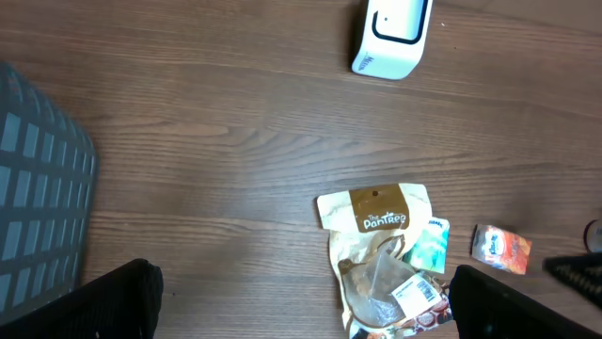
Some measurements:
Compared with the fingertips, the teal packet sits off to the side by 16.8 centimetres right.
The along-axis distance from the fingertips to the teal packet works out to 24.9 centimetres.
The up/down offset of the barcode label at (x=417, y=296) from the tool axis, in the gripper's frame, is 22.6 centimetres down.
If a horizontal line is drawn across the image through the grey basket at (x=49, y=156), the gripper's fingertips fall below it.
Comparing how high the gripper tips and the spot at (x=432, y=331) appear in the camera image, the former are higher.
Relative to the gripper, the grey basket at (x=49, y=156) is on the left.
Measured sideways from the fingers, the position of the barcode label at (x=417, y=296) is 14.0 centimetres right.
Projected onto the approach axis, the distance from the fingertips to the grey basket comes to 16.2 centimetres.
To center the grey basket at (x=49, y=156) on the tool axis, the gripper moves 21.2 centimetres left and 2.9 centimetres down.
